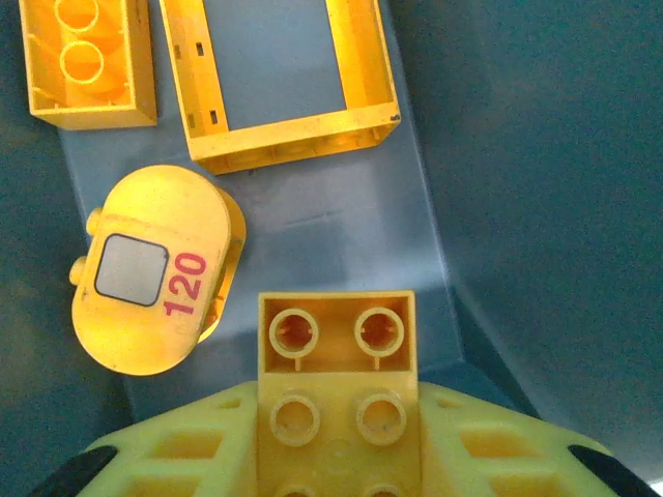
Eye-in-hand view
Determine the distance from the yellow brick seen at <338, 351> to the two-stud yellow block seen at <89, 56>.
Answer:
0.127 m
Next: the two-stud yellow block seen at <89, 56> or pixel <527, 165>, which is closer to the camera?
Answer:
pixel <527, 165>
What depth does the camera see the yellow brick seen at <338, 351> at?
Answer:
0.081 m
Work out how far pixel <172, 36> is from the camera's viewpoint.
Answer:
0.123 m
What's the camera depth reading for pixel <122, 384>?
Answer:
0.149 m
What's the distance to pixel <508, 291> from the camera position?
Answer:
0.115 m
